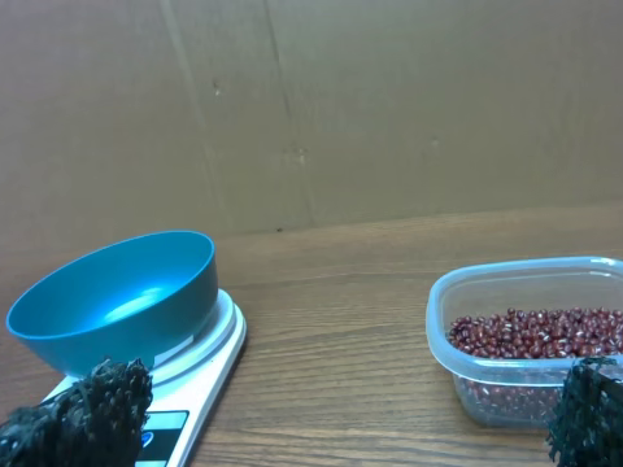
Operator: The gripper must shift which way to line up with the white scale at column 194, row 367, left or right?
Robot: left
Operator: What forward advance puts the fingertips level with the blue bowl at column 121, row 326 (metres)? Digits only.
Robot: 0.174
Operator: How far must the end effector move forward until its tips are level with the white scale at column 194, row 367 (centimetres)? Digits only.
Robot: 20.3
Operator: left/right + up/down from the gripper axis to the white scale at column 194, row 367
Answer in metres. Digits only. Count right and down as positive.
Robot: -0.141, 0.182
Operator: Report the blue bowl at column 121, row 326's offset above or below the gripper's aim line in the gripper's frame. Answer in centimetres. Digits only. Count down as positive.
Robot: 11.7
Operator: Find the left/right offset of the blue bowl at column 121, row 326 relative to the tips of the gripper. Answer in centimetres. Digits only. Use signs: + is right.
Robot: -17.3
